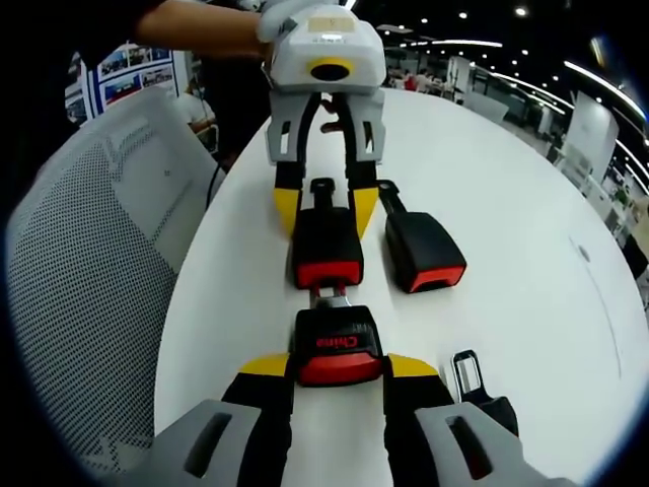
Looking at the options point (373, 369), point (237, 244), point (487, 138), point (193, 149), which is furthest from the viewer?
point (487, 138)

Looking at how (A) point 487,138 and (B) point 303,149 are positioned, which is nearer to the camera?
(B) point 303,149

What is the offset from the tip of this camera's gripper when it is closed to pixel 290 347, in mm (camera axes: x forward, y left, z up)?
(12, 32, -4)

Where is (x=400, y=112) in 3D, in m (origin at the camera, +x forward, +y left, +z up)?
(0.578, -0.228, 0.463)

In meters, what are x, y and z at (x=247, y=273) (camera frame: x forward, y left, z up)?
(0.177, 0.072, -0.018)

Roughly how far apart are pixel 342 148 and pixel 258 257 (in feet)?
0.829

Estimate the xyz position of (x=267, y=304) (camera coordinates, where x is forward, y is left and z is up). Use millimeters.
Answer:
(159, 49, -40)

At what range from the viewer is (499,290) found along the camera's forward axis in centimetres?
16.1

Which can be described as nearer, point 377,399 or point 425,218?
point 377,399

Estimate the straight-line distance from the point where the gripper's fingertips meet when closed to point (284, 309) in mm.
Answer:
53

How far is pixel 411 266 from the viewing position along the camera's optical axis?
0.146 m

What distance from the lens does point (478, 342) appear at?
132 millimetres

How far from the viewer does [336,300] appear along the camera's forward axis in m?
0.147

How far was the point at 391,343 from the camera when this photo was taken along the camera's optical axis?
13.8 centimetres

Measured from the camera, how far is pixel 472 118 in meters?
0.744

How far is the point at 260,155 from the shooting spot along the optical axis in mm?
333

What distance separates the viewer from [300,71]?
4.33 inches

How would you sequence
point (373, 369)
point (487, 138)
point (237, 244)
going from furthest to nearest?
point (487, 138), point (237, 244), point (373, 369)

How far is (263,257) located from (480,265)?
0.212m

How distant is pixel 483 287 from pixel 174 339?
275 millimetres

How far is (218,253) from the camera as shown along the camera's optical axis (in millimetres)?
192

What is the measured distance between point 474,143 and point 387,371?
2.026 feet

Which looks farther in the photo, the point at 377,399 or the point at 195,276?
the point at 195,276

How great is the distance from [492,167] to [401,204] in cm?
32.1

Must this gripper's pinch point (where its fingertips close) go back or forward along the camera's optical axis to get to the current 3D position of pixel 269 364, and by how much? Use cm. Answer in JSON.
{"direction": "back", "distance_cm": 3.8}

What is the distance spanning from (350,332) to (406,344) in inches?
2.17

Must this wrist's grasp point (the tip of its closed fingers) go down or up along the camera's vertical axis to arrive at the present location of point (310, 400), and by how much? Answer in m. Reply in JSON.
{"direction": "down", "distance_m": 0.032}
